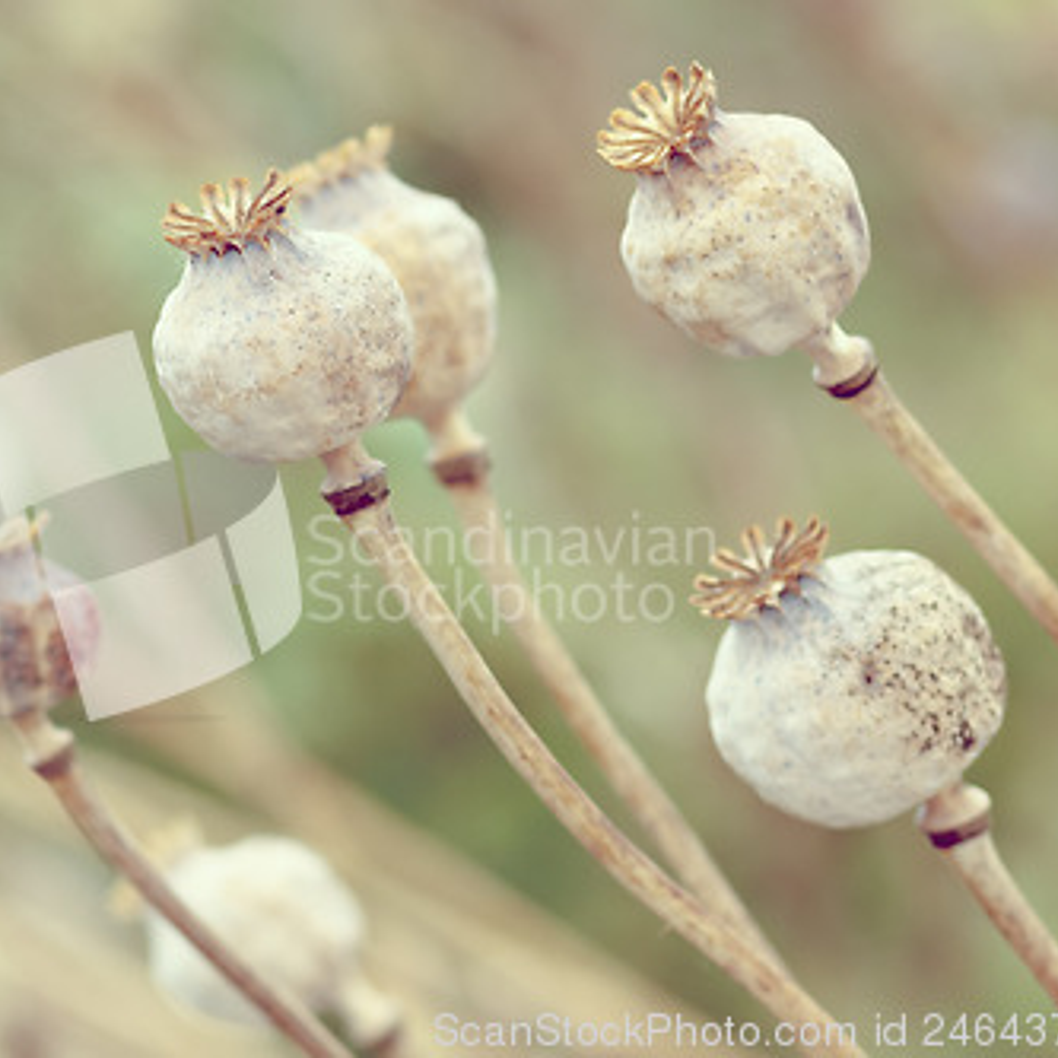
Planning a pinch grasp on the speckled seed pod located at (x=846, y=678): how wide is it? Answer in a sentence.
Answer:
The speckled seed pod located at (x=846, y=678) measures 3.8 centimeters across.
What gripper opening do I need for the curved stem located at (x=544, y=764)? Answer in a sentence.
Answer:
The real-world width of the curved stem located at (x=544, y=764) is close to 0.4 centimeters.
What distance separates the curved stem located at (x=544, y=764) from the camera? Answer in a sentence.
Answer:
The curved stem located at (x=544, y=764) sits 36.1 centimeters from the camera.
Checking: how far is the speckled seed pod located at (x=846, y=678) from my camera right now? Answer in a sentence.
Answer:
From the viewpoint of this photo, the speckled seed pod located at (x=846, y=678) is 36.8 centimeters away.
